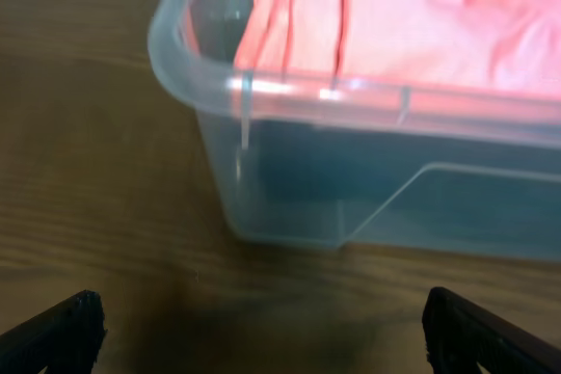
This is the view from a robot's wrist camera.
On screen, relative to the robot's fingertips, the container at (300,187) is higher.
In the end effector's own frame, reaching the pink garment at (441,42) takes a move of 7.3 centimeters to the right, 6.6 centimeters up and 7.2 centimeters forward.
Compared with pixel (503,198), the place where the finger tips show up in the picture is lower.
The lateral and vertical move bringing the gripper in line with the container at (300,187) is 2.1 centimeters to the right and 0.6 centimeters up.
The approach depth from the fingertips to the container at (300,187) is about 6.4 centimeters.
